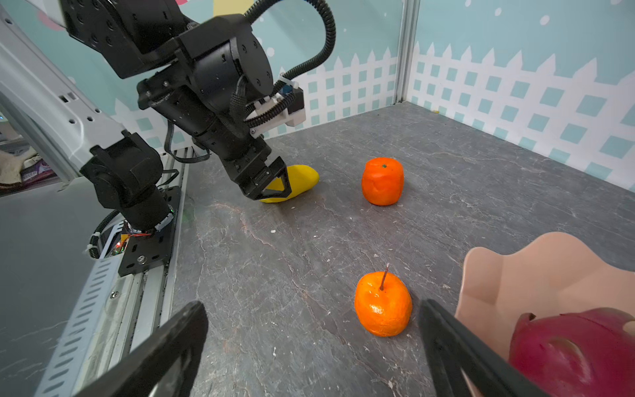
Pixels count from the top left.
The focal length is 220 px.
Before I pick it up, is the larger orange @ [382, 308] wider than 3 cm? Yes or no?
Yes.
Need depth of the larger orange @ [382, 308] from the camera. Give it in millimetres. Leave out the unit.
225
